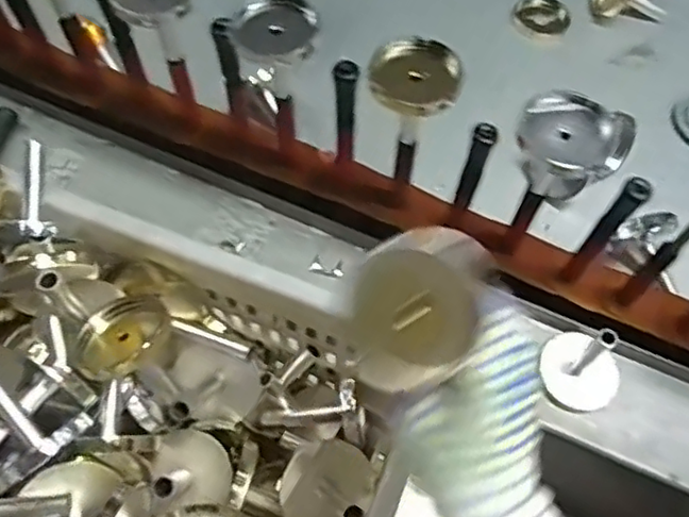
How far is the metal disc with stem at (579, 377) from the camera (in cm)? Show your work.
Opposite edges: (578, 331), (578, 414)
True size: about 6.4 cm
Size in pixels = 414 - 331 = 83 px
Focal length: about 680 px
Distance from the camera = focal length * true size / size in pixels = 680 * 6.4 / 83 = 52.4 cm
